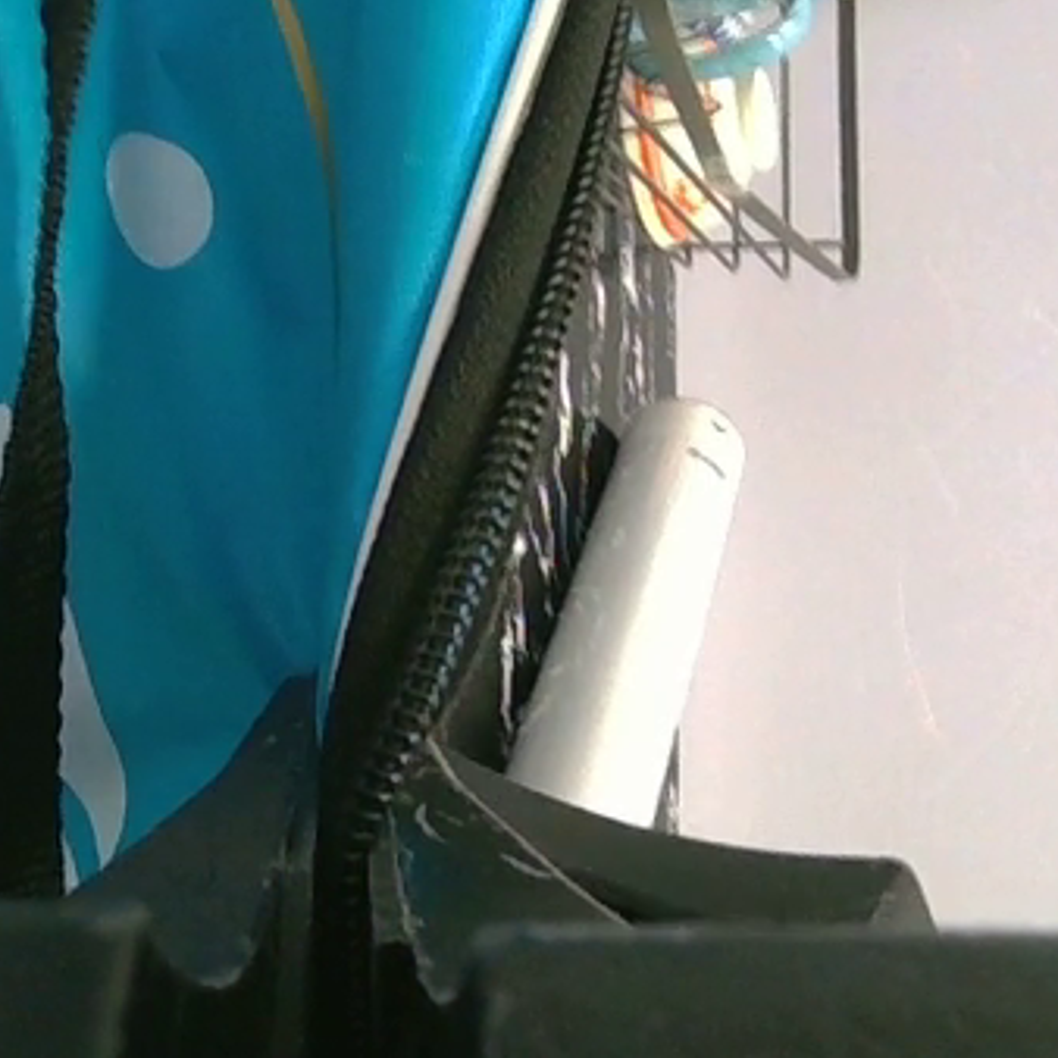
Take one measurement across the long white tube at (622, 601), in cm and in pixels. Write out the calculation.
Actual span ≈ 6.8 cm
Edges: (572, 588), (705, 624)
Span in pixels = √((705 - 572)² + (624 - 588)²) = 138 px
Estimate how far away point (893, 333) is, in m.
0.786
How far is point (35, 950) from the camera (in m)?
0.035
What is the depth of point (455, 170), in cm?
11.7
